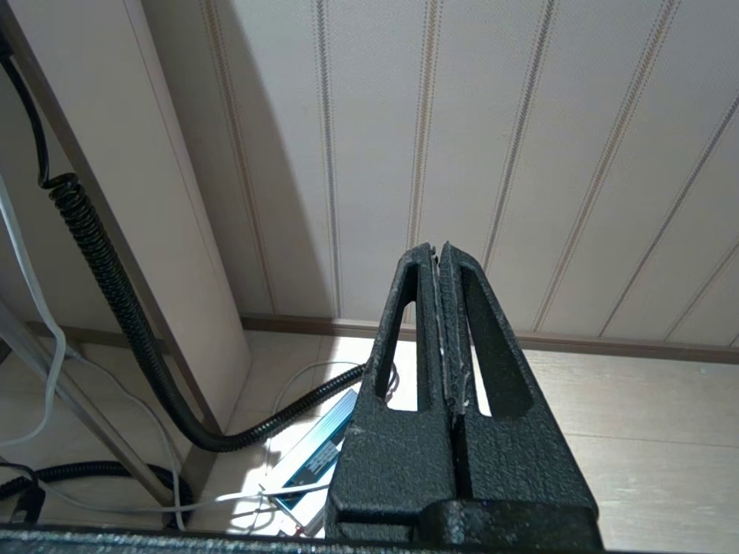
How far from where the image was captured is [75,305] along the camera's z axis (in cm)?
93.6

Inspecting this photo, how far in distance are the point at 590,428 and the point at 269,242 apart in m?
0.619

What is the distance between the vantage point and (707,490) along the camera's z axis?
2.404 ft

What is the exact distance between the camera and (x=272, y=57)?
57.8 cm

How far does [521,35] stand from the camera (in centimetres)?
51.8

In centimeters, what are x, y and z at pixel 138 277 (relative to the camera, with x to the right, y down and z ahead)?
(-25.0, 0.1, 54.5)

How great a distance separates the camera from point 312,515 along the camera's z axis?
705mm

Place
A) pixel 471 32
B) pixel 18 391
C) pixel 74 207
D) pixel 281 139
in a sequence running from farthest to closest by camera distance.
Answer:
pixel 18 391 > pixel 281 139 > pixel 471 32 > pixel 74 207

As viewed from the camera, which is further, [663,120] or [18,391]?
[18,391]

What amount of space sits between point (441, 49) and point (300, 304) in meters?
0.547

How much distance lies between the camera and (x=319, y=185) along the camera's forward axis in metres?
0.718

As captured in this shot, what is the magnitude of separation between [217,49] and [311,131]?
5.62 inches

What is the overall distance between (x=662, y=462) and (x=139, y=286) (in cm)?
80.6

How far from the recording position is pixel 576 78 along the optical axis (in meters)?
0.542

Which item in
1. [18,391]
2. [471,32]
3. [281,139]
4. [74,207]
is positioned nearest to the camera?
[74,207]

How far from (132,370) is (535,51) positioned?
2.864 ft

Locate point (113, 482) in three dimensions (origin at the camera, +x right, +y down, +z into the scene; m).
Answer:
(-0.406, 0.327, 0.793)

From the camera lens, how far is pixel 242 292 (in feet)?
3.074

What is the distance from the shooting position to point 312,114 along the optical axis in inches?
24.81

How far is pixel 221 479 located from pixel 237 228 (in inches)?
15.90

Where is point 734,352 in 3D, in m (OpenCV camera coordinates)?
(0.662, 0.136, 0.856)

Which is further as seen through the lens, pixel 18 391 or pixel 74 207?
pixel 18 391
